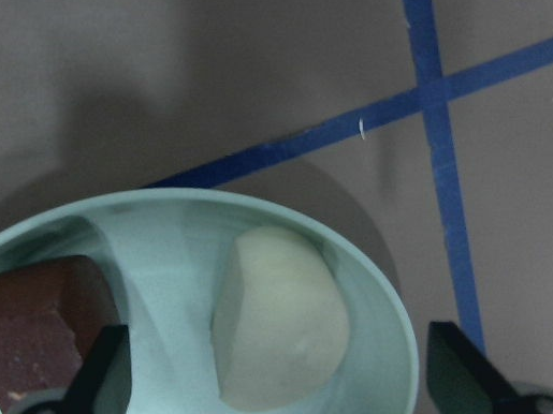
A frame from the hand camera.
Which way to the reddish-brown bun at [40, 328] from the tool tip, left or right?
Left.
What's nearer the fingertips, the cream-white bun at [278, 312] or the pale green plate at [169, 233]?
The cream-white bun.
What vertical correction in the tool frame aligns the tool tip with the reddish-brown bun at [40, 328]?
0.9 cm up.
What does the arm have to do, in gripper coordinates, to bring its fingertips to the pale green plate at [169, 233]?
3.7 cm left / 2.8 cm up / 2.4 cm forward.
